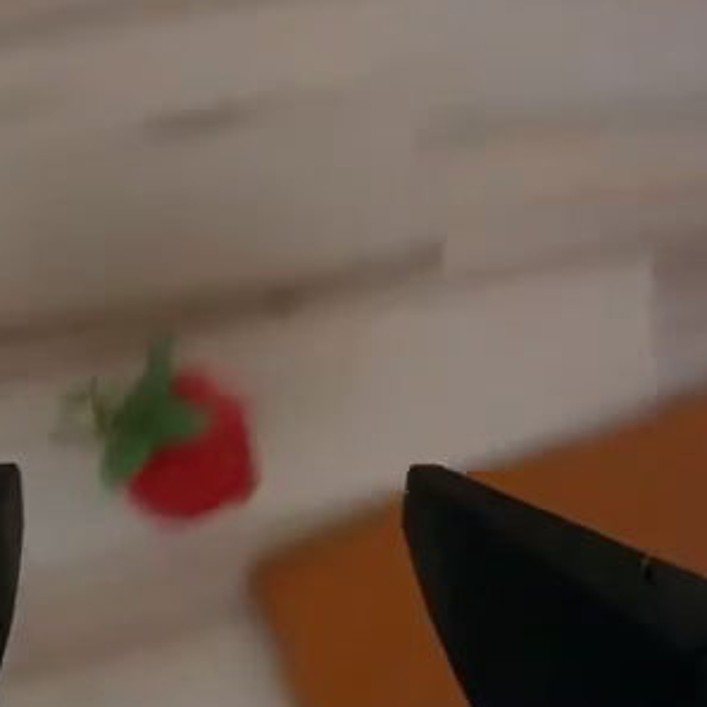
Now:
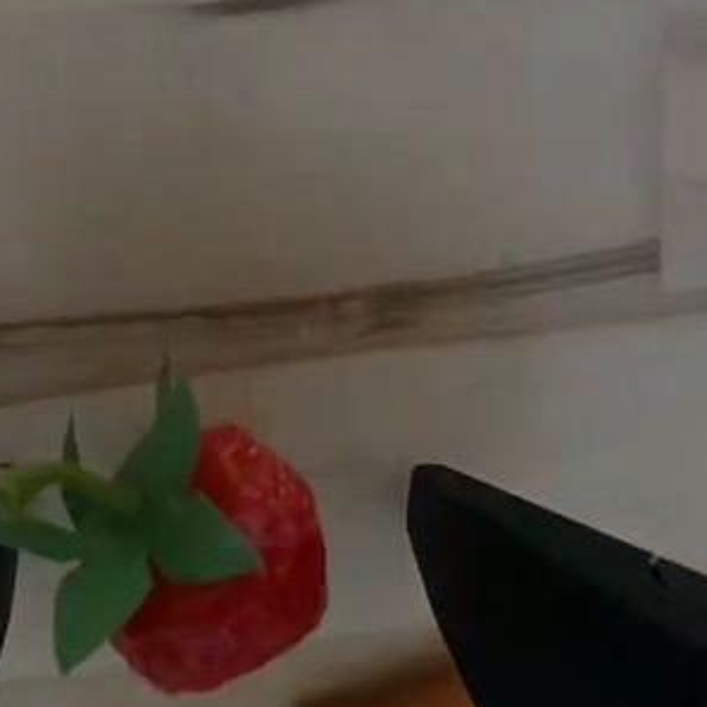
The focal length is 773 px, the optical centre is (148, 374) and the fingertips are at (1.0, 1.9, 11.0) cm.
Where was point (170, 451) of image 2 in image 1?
[160, 382]
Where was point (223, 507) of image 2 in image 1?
[192, 405]
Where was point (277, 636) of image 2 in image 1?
[230, 488]
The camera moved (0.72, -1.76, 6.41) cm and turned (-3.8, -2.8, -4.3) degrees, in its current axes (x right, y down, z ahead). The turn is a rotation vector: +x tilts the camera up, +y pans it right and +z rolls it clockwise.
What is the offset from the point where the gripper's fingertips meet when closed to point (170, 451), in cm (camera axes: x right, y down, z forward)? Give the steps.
Same point in image 1: (160, 382)
Lens distortion: small
With the camera's turn undone = (160, 382) rotated by (3.8, 2.8, 4.3) degrees = (199, 333)
Shift in y = 333 - 451 = -118 px
Pixels from centre = 333 - 374 = -41 px
Depth = (focal length * move down - pixels from centre * move ahead) / shift = (773 * (-1.76) - (-41) * 6.41) / (-118) = (-1360.48 - (-262.81)) / (-118) = -1097.67 / (-118) = 9.3 cm
Right of the camera = (x - centre x) * depth / focal length = (170 - 148) * 9.3 / 773 = 0.3 cm
Down from the camera = (y - centre y) * depth / focal length = (451 - 374) * 9.3 / 773 = 0.9 cm
Offset = (right, down, depth) - fingertips = (0.3, 0.9, 9.3) - (1.0, 1.9, 11.0) = (-0.7, -1.0, -1.7) cm
Would the fingertips close on that exact spot? maybe
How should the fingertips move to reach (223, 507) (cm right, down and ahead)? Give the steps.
Same point in image 1: (192, 405)
Lens distortion: small
With the camera's turn undone = (192, 405) rotated by (3.8, 2.8, 4.3) degrees = (229, 358)
Shift in y = 358 - 507 = -149 px
Pixels from centre = 358 - 374 = -16 px
Depth = (focal length * move down - pixels from centre * move ahead) / shift = (773 * (-1.76) - (-16) * 6.41) / (-149) = (-1360.48 - (-102.56)) / (-149) = -1257.92 / (-149) = 8.4 cm
Right of the camera = (x - centre x) * depth / focal length = (223 - 148) * 8.4 / 773 = 0.8 cm
Down from the camera = (y - centre y) * depth / focal length = (507 - 374) * 8.4 / 773 = 1.4 cm
Offset = (right, down, depth) - fingertips = (0.8, 1.4, 8.4) - (1.0, 1.9, 11.0) = (-0.2, -0.5, -2.6) cm
Would the fingertips close on that exact spot? maybe
